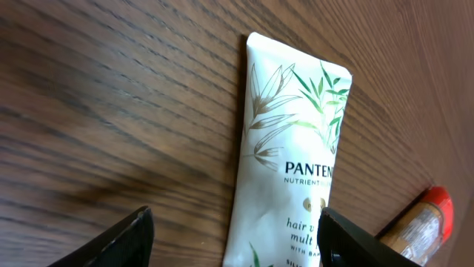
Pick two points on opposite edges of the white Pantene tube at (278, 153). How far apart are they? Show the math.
True size ≈ 5.4 cm
Edge pixels: (240, 149), (334, 159)
Size in pixels = √((334 − 240)² + (159 − 149)²) = 95 px
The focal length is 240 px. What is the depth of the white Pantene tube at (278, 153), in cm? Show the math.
Distance = focal length × true size ÷ size in pixels = 240 × 5.4 ÷ 95 = 13.6 cm
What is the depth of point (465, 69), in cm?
39.1
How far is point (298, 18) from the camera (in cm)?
15.6
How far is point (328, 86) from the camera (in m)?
0.139
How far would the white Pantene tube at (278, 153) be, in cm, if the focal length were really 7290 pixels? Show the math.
Distance = focal length × true size ÷ size in pixels = 7290 × 5.4 ÷ 95 = 414.4 cm
